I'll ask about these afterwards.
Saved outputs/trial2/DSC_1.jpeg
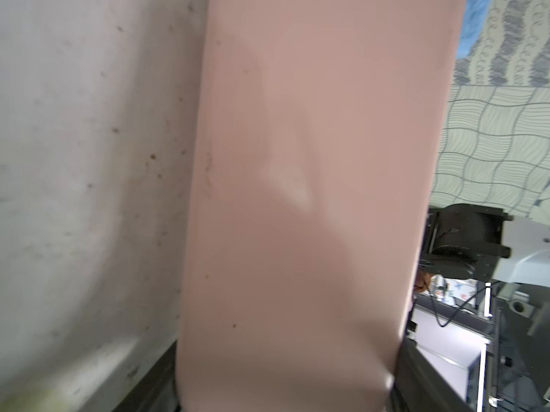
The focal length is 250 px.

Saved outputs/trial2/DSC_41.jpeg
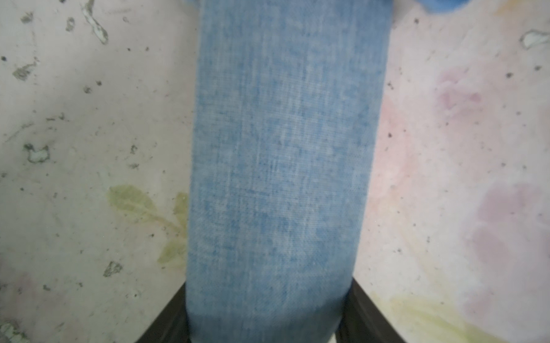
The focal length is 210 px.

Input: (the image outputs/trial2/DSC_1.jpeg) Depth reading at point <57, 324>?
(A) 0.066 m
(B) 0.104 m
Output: A
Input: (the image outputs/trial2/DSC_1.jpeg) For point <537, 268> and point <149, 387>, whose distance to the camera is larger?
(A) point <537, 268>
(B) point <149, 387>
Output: A
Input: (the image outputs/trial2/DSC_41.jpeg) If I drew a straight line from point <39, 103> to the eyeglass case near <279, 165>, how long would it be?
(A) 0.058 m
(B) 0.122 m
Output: B
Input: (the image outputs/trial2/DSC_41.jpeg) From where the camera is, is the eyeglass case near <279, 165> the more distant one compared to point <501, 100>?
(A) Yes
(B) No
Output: B
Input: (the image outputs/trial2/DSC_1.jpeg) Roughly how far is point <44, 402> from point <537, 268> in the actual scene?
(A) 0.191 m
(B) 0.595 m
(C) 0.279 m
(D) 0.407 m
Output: D
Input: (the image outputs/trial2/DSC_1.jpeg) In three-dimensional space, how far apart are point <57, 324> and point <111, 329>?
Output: 0.014 m.
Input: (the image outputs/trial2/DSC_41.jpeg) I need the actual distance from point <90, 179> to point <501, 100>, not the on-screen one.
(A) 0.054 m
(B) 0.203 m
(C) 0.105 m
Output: B
